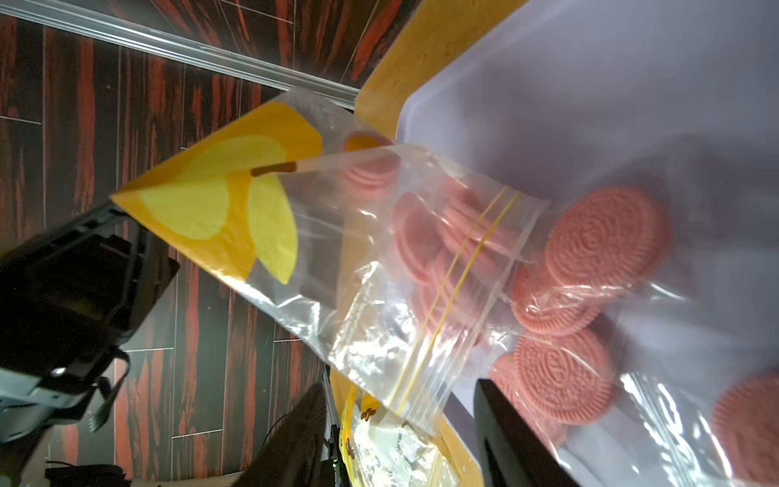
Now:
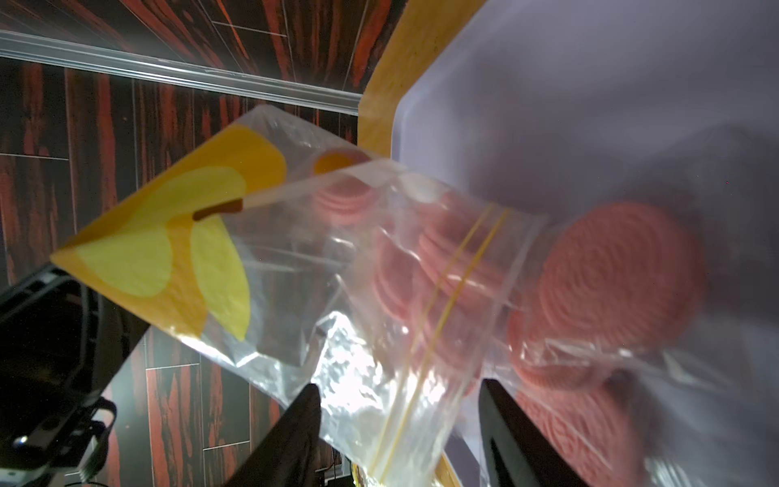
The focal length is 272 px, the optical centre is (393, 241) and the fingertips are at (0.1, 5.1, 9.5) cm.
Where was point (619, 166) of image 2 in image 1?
[606, 162]
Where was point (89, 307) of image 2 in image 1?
[137, 248]
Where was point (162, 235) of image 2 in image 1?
[222, 186]
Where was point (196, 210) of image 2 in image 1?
[251, 168]
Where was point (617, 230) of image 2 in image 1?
[610, 206]
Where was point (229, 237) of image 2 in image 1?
[283, 192]
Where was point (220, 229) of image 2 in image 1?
[276, 185]
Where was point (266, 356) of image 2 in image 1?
[307, 298]
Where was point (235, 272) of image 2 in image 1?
[286, 223]
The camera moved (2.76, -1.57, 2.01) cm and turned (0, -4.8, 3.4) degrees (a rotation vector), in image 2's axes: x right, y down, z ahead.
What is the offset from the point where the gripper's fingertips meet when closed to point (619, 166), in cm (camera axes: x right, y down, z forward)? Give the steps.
Match in image 1: (606, 162)
Lens distortion: small
Without the rotation = (606, 162) rotated by (0, 4.8, -3.4) degrees = (640, 142)
Disparity in y = 142 − 166 = -24 px
Pixels from centre = 142 − 241 = -99 px
Depth = (focal length × move down − pixels from centre × move ahead) / disparity = (272 × (-1.57) − (-99) × 2.01) / (-24) = (-427.04 − (-198.99)) / (-24) = -228.05 / (-24) = 9.5 cm
Right of the camera = (x − centre x) × depth / focal length = (619 − 393) × 9.5 / 272 = 7.9 cm
Down from the camera = (y − centre y) × depth / focal length = (166 − 241) × 9.5 / 272 = -2.6 cm
Offset = (right, down, depth) − fingertips = (7.9, -2.6, 9.5) − (0.1, 5.1, 9.5) = (7.8, -7.7, 0.0) cm
Between the fingers? no
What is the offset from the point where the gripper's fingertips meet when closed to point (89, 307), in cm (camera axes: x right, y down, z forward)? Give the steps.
Match in image 1: (137, 248)
Lens distortion: small
Without the rotation = (137, 248) rotated by (0, 4.8, -3.4) degrees = (178, 261)
Disparity in x = 178 − 89 = 89 px
Pixels from centre = 178 − 393 = -215 px
Depth = (focal length × move right − pixels from centre × move ahead) / disparity = (272 × 2.76 − (-215) × 2.01) / 89 = (750.72 − (-432.15)) / 89 = 1182.87 / 89 = 13.3 cm
Right of the camera ≈ -15.0 cm
Down from the camera ≈ 3.0 cm
Offset = (right, down, depth) − fingertips = (-15.0, 3.0, 13.3) − (0.1, 5.1, 9.5) = (-15.1, -2.1, 3.8) cm
Between the fingers? no
